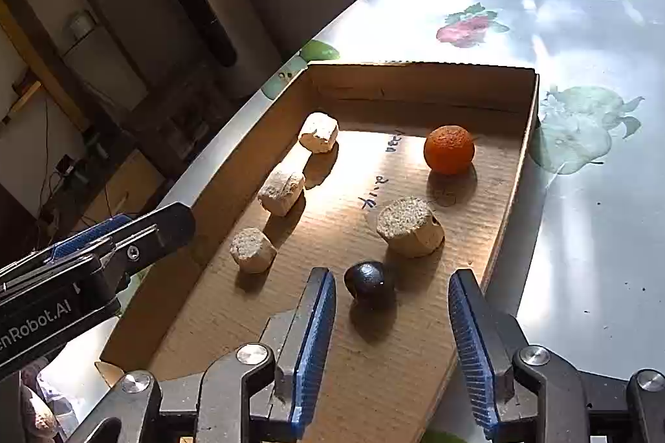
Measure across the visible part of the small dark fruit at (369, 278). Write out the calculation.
True size ≈ 2.4 cm
Opposite edges: (369, 260), (369, 305)
Size in pixels = 305 - 260 = 45 px
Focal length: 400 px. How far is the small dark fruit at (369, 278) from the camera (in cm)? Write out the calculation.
Distance from the camera = focal length · true size / size in pixels = 400 · 2.4 / 45 = 21.3 cm
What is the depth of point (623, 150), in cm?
22.2
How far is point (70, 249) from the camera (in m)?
0.147
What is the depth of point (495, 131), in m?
0.264
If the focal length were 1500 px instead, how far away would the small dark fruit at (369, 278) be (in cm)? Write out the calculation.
Distance from the camera = focal length · true size / size in pixels = 1500 · 2.4 / 45 = 80.0 cm
